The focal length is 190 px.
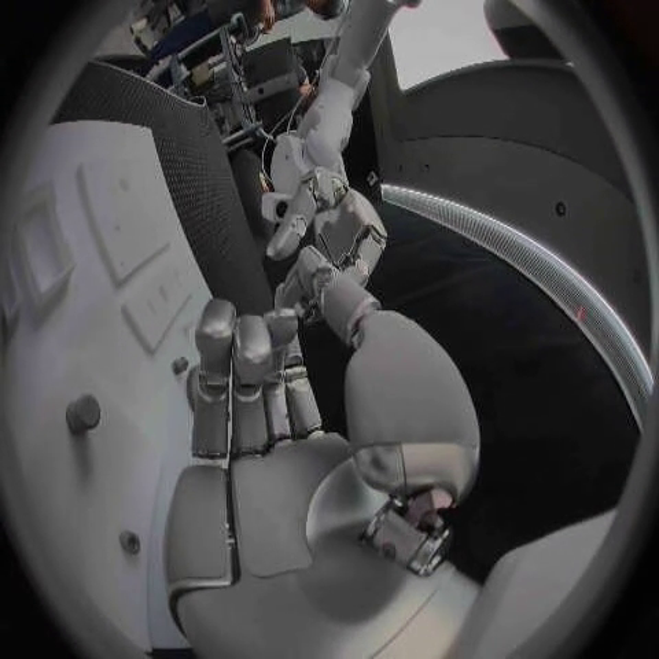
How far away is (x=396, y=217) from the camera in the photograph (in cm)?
204.4

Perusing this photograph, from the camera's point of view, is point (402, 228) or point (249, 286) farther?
point (402, 228)

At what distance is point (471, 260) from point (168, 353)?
176.6 centimetres

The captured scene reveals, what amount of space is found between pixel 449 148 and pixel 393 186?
3.724ft

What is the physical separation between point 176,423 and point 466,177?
2.083m

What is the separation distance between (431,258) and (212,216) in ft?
4.963

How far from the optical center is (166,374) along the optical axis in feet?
0.519

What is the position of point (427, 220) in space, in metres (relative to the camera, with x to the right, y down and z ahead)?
(1.205, -1.023, 1.826)

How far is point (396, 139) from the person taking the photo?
68.84 inches

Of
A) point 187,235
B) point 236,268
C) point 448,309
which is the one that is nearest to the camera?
point 187,235

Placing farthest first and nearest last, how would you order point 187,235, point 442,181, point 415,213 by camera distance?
point 415,213, point 442,181, point 187,235

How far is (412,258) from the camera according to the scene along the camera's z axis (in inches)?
54.31

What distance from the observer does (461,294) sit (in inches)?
38.80

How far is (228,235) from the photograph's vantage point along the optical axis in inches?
16.99

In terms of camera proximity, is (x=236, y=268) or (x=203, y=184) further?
(x=236, y=268)

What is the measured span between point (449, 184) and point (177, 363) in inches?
85.37

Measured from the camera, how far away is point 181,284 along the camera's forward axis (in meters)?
0.210

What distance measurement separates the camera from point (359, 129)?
205.1 cm

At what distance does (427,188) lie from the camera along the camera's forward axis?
5.454ft

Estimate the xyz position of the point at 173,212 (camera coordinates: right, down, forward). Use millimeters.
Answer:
(-232, -144, 205)

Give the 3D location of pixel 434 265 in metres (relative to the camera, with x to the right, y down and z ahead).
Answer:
(0.850, -0.395, 1.252)

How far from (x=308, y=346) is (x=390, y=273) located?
765mm

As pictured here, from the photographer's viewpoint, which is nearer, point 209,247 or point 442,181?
point 209,247
